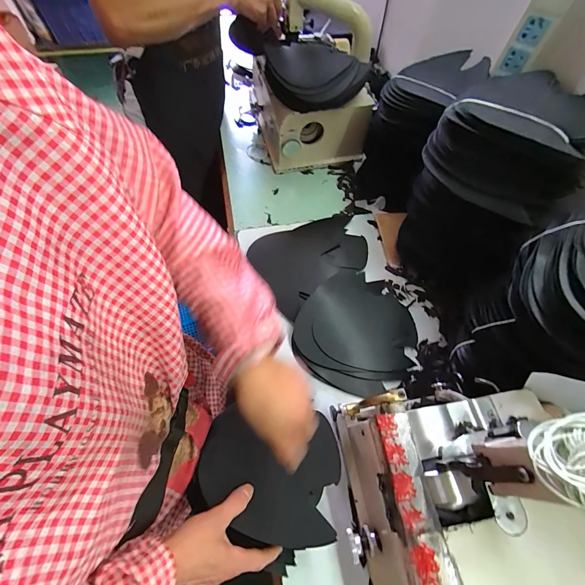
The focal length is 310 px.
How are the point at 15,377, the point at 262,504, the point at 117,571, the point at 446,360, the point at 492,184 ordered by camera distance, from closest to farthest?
the point at 15,377 → the point at 117,571 → the point at 262,504 → the point at 492,184 → the point at 446,360

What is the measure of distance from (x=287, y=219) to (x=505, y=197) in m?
0.403

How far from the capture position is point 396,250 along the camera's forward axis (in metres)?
0.648

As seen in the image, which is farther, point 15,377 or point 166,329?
point 166,329

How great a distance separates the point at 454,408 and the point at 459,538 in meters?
0.132

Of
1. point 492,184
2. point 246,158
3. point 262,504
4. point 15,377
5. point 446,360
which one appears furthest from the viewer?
point 246,158

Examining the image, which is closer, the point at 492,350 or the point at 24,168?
the point at 24,168

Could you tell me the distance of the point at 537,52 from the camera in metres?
0.501

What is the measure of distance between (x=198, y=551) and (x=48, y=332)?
0.277 meters

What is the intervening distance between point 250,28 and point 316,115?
0.227 meters

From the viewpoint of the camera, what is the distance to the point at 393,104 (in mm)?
572

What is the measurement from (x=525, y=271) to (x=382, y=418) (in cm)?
24.3

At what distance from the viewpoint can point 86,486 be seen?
8.62 inches

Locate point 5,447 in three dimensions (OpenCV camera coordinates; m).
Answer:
(-0.148, 0.080, 0.158)

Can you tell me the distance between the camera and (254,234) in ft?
2.212

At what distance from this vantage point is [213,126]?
754 millimetres

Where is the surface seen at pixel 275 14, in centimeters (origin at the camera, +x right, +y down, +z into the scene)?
(-3.3, -54.7, 60.4)

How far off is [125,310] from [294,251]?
415mm

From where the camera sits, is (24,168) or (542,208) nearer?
(24,168)

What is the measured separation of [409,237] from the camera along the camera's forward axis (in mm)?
574

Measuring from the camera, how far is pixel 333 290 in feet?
2.010

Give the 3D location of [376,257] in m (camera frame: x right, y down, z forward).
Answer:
(0.178, -0.073, 0.646)

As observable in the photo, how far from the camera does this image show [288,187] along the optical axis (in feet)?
2.446
